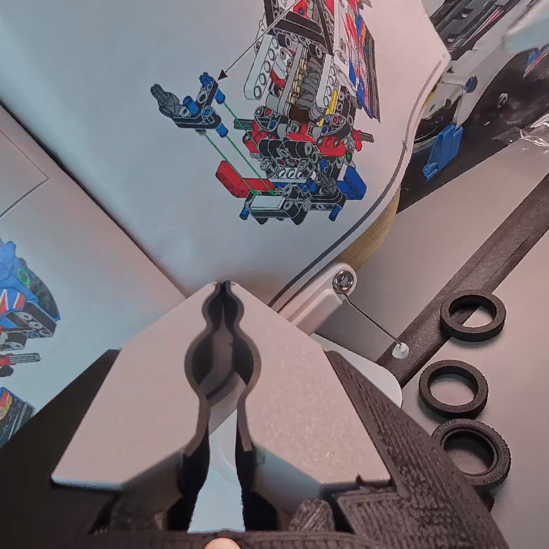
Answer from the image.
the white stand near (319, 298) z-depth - 0.161 m
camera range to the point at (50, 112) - 0.113 m
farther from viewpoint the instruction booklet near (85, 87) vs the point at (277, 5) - The point at (277, 5)
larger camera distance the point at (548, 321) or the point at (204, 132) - The point at (548, 321)
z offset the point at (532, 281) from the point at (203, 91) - 0.188 m
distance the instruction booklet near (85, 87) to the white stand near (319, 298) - 0.117 m
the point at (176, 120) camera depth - 0.127 m
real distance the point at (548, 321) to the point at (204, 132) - 0.292 m
